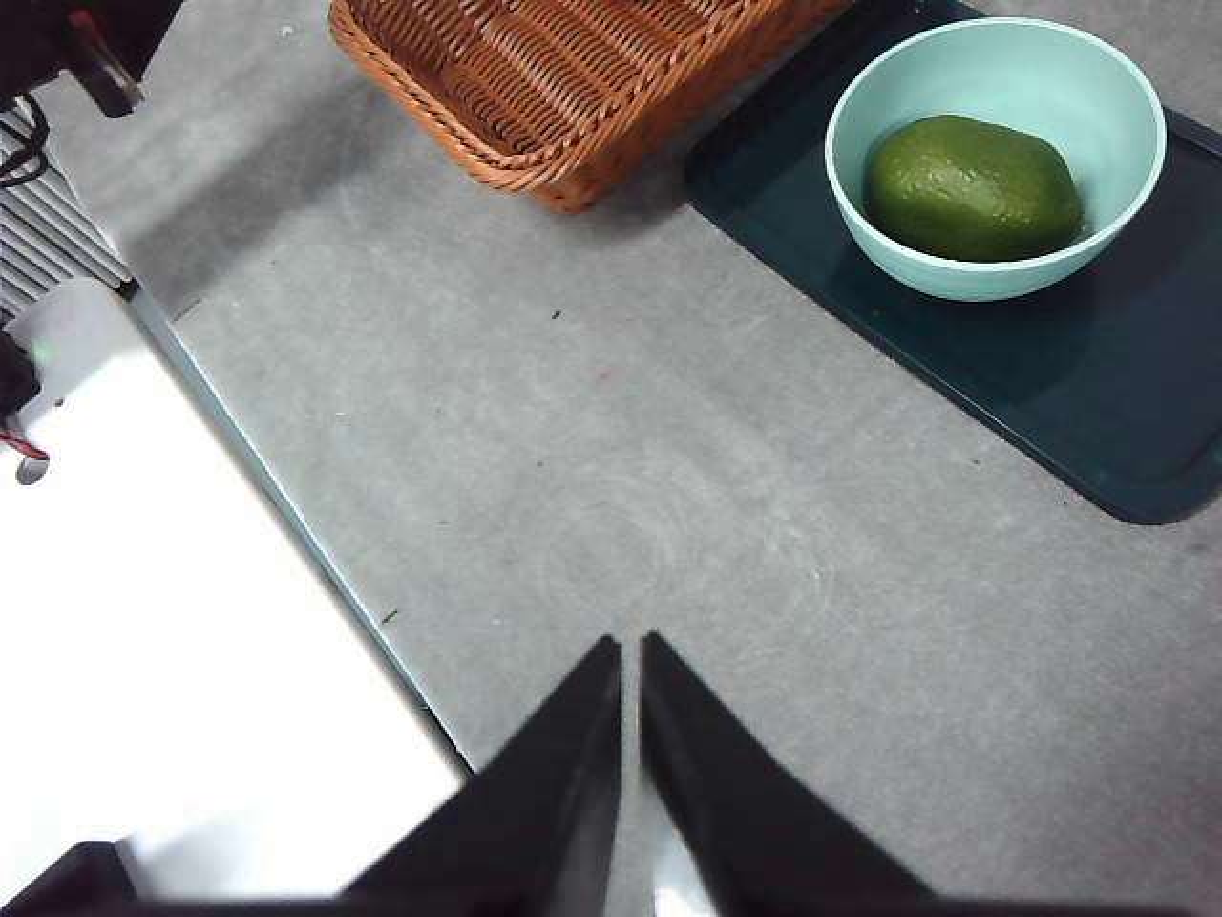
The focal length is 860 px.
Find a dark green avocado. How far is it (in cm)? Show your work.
Position in the image: (972, 188)
Edges: (867, 167), (1083, 218)
Span in pixels = √((1083 - 867)² + (218 - 167)²) = 222 px
Physical span ≈ 8.4 cm
Distance = focal length × physical span / span in pixels = 860 × 8.4 / 222 = 32.5 cm
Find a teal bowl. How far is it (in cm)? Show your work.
Position in the image: (1127, 115)
Edges: (851, 231), (1143, 73)
Span in pixels = √((1143 - 851)² + (231 - 73)²) = 332 px
Physical span ≈ 12.1 cm
Distance = focal length × physical span / span in pixels = 860 × 12.1 / 332 = 31.3 cm
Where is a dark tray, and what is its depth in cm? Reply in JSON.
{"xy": [1070, 383], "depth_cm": 33.9}
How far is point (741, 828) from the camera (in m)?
0.07
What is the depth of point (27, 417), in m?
0.46
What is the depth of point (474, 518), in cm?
37.9
